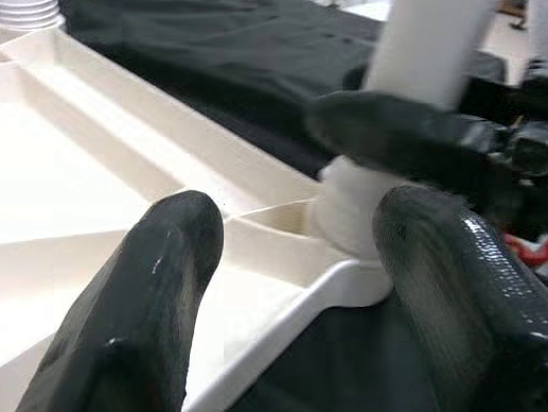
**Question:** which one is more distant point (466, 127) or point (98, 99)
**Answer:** point (98, 99)

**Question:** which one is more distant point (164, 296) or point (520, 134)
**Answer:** point (520, 134)

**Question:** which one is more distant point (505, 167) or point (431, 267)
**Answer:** point (505, 167)

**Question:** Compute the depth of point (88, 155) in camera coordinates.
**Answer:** 10.0 inches

